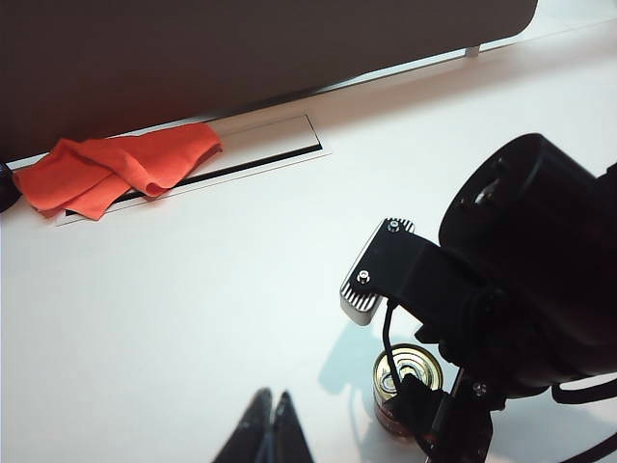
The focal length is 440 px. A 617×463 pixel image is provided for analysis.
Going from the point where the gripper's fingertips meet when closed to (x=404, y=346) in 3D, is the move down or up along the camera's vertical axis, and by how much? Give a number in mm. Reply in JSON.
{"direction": "down", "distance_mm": 57}

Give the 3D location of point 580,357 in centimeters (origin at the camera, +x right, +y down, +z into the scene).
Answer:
(12.6, 5.9, 20.9)

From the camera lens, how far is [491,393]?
0.852 ft

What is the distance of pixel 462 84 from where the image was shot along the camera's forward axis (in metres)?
0.729

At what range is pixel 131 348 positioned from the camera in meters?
0.471

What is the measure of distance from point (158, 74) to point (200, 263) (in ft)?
0.958

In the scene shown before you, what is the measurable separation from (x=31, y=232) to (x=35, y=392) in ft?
0.799

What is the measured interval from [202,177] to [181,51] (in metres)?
0.174

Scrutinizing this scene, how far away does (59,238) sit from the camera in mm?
587

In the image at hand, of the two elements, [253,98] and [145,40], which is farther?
[253,98]

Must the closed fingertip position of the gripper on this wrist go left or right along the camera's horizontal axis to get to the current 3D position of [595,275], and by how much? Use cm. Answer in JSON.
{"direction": "right", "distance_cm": 11.7}

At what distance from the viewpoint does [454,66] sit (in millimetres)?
767

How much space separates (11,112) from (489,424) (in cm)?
69.2

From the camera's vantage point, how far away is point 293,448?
0.080 meters

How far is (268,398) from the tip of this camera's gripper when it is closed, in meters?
0.348

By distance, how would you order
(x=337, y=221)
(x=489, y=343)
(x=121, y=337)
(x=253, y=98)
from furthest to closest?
(x=253, y=98) > (x=337, y=221) > (x=121, y=337) > (x=489, y=343)

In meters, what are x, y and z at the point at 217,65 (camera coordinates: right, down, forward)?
(-0.145, -0.245, 0.643)

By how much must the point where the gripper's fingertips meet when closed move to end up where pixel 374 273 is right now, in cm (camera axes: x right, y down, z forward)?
(4.5, -1.2, 17.9)

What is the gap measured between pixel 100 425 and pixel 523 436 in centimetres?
38.7

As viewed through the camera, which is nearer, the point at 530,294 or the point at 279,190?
the point at 530,294

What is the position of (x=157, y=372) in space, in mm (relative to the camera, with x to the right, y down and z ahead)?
(-163, 143, 450)

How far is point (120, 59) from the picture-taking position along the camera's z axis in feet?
1.957

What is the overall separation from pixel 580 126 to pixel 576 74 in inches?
5.53

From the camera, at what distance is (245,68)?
65.9 centimetres

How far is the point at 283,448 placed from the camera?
0.266 feet

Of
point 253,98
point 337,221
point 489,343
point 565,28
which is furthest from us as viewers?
point 565,28

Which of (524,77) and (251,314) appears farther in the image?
(524,77)
